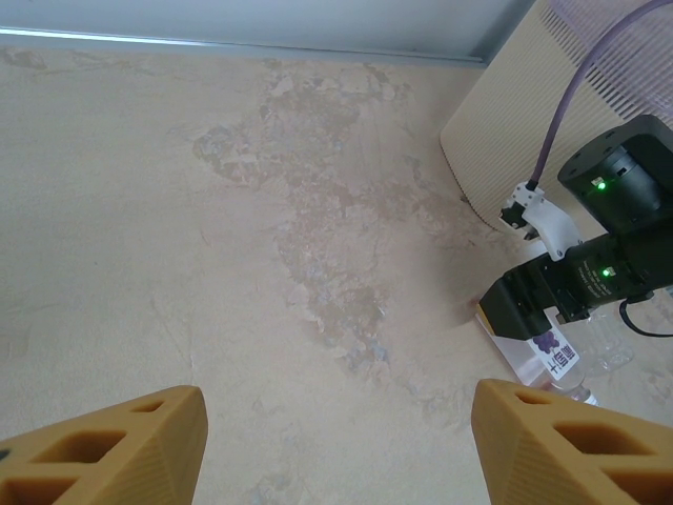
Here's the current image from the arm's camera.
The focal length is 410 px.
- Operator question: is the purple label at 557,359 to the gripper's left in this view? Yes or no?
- no
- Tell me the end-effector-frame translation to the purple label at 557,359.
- right by 229 mm, down by 212 mm, forward by 259 mm
